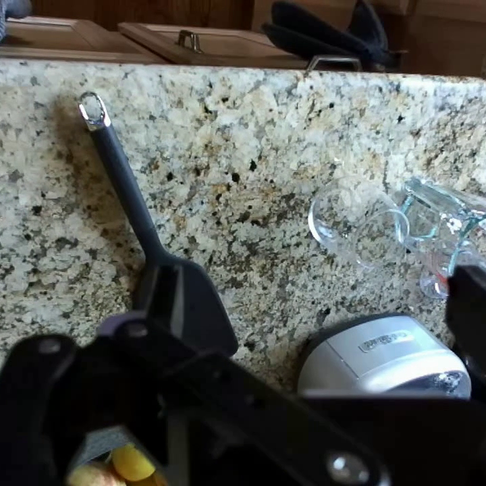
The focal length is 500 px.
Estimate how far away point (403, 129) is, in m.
0.575
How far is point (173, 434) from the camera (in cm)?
9.9
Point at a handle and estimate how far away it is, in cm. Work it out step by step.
Location: (115, 163)
Opposite edges: (85, 92), (154, 253)
Apparent size = sqrt((154 - 85)^2 + (253 - 92)^2) = 175 px
Physical size: about 16.8 cm
Depth = focal length * physical size / apparent size = 500 * 16.8 / 175 = 48.0 cm
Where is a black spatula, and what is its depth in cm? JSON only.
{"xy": [208, 333], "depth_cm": 57.9}
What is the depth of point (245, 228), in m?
0.554
